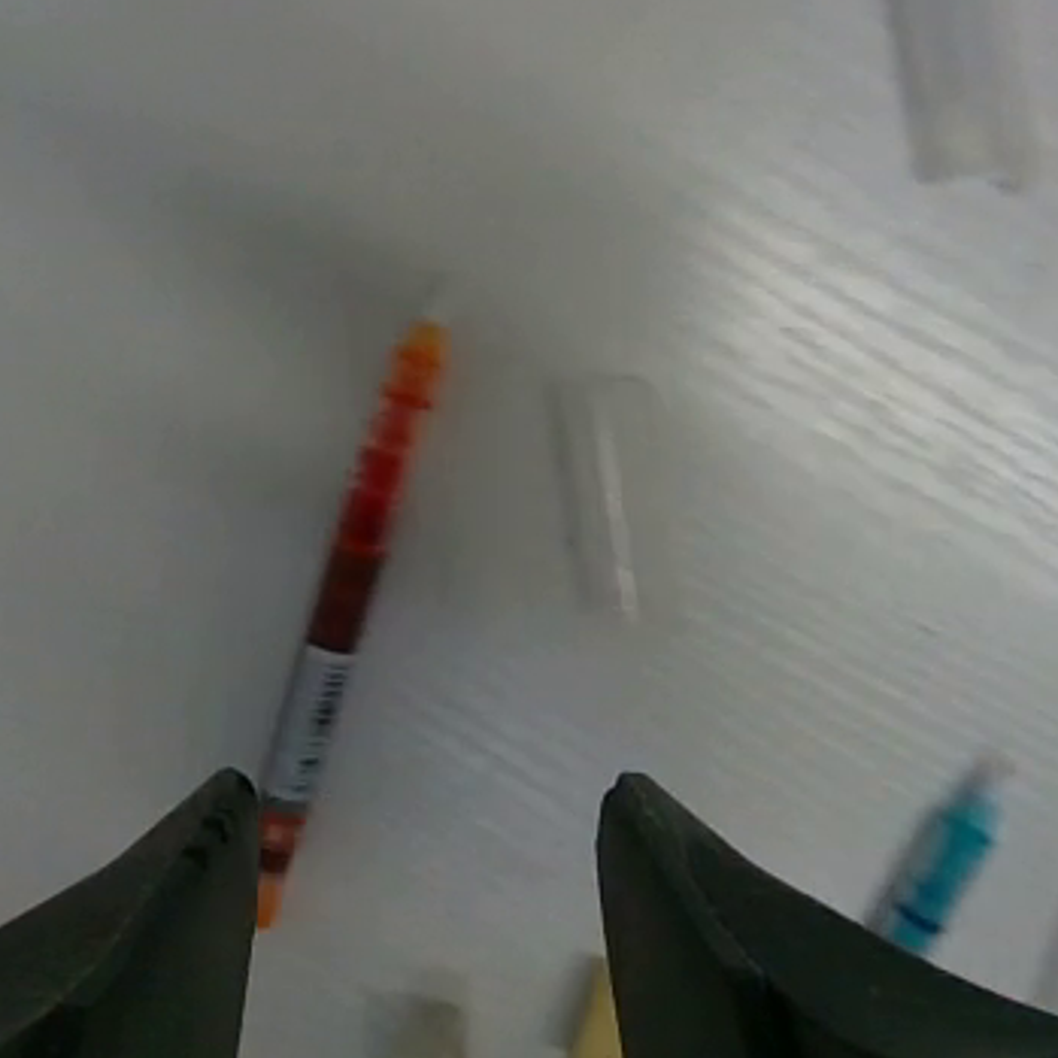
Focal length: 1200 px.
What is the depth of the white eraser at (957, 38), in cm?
17.3
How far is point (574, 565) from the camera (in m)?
0.202
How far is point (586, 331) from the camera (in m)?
0.192
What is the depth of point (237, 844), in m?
0.126
